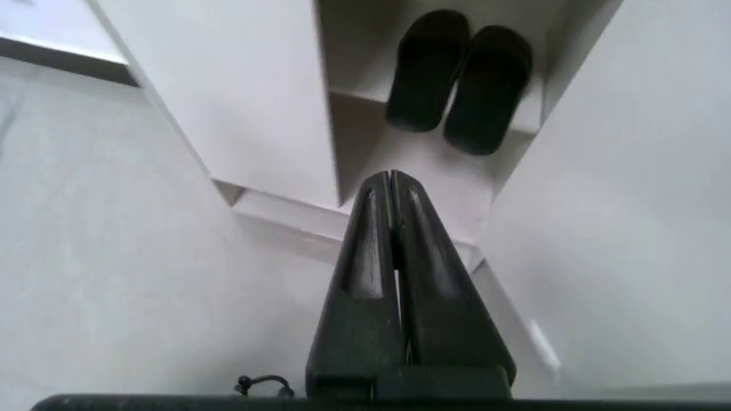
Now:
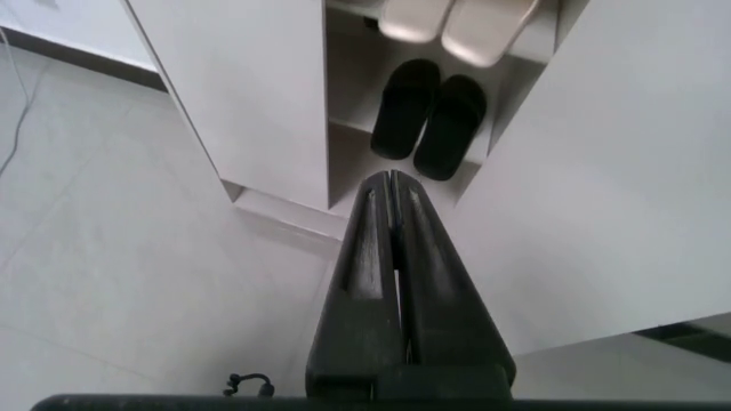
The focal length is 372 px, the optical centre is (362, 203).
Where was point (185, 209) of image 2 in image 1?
[178, 218]
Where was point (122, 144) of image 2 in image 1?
[111, 151]
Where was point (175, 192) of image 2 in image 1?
[167, 199]
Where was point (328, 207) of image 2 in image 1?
[339, 204]
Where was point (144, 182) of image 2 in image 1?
[134, 190]
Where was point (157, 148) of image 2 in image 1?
[147, 153]
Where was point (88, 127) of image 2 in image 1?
[75, 135]
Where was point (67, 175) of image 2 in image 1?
[52, 187]
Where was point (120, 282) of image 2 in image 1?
[106, 303]
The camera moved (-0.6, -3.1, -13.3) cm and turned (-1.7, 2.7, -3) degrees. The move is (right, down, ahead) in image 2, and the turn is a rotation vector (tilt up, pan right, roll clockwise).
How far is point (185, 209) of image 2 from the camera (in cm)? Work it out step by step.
Match in image 1: (178, 218)
Lens distortion: small
Corrected for the turn = (178, 218) rotated by (1.7, -2.7, 3) degrees = (155, 197)
Parallax in x = 155 − 185 = -30 px
Pixels from centre = 155 − 362 = -207 px
Depth = (focal length × move right − pixels from centre × move ahead) / parallax = (372 × (-0.6) − (-207) × (-13.3)) / (-30) = (-223.2 − 2753.1) / (-30) = -2976.3 / (-30) = 99.2 cm
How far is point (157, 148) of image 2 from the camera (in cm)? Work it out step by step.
Match in image 1: (147, 153)
Lens distortion: small
Corrected for the turn = (147, 153) rotated by (1.7, -2.7, 3) degrees = (125, 128)
Parallax in x = 125 − 157 = -32 px
Pixels from centre = 125 − 362 = -237 px
Depth = (focal length × move right − pixels from centre × move ahead) / parallax = (372 × (-0.6) − (-237) × (-13.3)) / (-32) = (-223.2 − 3152.1) / (-32) = -3375.3 / (-32) = 105.5 cm
